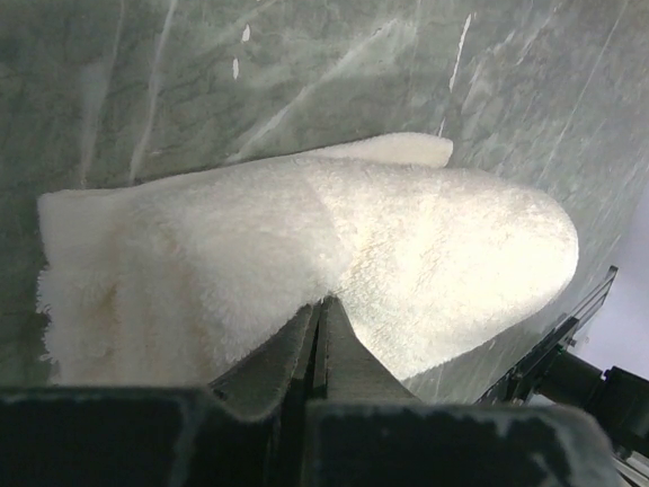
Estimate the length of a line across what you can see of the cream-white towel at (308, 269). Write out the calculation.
Actual span ≈ 17.2 cm
Edges: (38, 308), (576, 231)
Apparent span = √((576 - 38)² + (308 - 231)²) = 543 px
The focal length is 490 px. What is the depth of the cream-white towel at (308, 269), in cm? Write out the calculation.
Distance = focal length × actual span / apparent span = 490 × 17.2 / 543 = 15.5 cm
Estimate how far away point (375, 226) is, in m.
0.138
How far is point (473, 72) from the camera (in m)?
0.214
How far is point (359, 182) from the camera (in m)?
0.140
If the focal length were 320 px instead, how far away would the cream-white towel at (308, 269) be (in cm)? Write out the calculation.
Distance = focal length × actual span / apparent span = 320 × 17.2 / 543 = 10.1 cm
